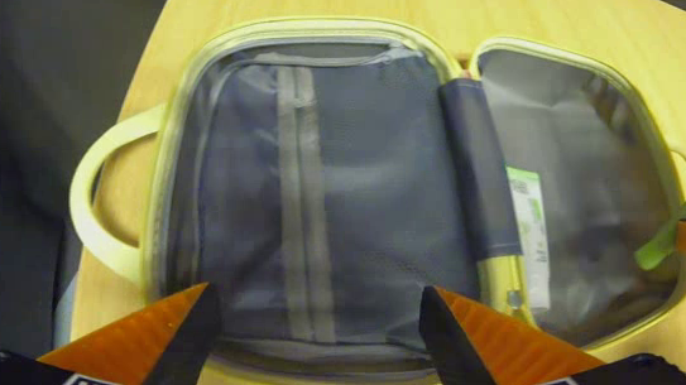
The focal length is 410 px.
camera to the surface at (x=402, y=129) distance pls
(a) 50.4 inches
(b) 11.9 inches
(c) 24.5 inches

b

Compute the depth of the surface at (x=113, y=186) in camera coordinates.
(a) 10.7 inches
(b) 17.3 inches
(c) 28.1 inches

a

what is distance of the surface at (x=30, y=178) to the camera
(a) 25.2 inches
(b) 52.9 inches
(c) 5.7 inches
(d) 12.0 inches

a

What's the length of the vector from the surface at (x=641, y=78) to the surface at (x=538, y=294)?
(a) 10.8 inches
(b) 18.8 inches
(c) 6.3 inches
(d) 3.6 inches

b

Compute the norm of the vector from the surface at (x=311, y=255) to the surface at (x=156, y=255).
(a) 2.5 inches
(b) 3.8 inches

b

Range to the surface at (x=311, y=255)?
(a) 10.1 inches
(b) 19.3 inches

a

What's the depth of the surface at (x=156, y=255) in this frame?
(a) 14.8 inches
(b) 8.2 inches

b

